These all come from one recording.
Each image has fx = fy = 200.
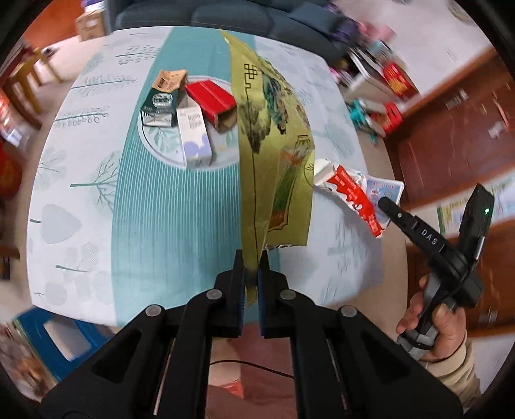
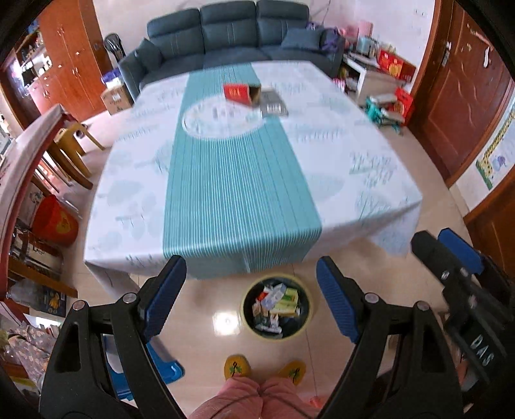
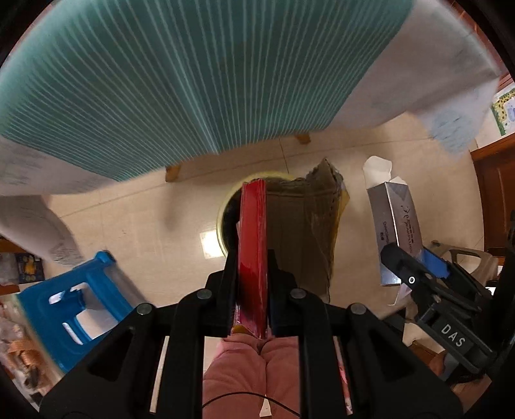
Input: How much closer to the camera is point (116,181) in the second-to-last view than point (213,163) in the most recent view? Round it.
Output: 37cm.
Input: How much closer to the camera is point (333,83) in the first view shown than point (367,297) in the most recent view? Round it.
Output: 16cm.
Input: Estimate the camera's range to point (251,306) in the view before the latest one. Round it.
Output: ~76cm.
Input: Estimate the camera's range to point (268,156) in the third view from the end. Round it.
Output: ~9cm.
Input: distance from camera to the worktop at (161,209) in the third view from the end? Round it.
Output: ~26cm.
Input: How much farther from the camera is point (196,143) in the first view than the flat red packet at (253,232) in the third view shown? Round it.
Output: 18cm.
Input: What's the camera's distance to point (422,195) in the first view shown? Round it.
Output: ~147cm.
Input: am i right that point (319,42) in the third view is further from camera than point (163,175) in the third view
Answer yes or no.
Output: No.
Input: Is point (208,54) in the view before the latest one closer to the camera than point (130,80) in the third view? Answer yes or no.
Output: No.
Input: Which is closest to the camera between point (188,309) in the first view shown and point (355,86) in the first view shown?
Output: Point (188,309) in the first view shown.
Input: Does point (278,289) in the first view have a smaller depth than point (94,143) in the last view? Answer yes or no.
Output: Yes.
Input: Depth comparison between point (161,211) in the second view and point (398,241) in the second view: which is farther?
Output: Point (398,241) in the second view.
